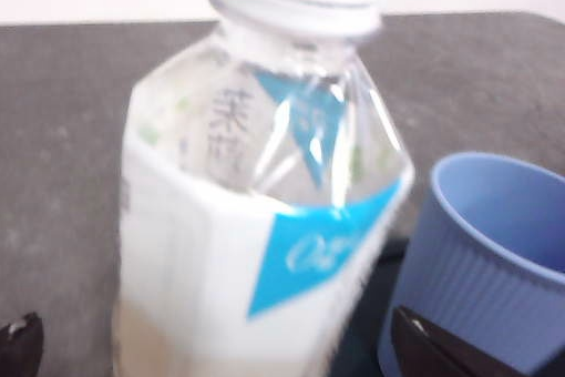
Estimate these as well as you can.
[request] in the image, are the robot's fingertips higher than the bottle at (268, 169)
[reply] no
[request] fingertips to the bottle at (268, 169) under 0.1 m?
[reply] yes
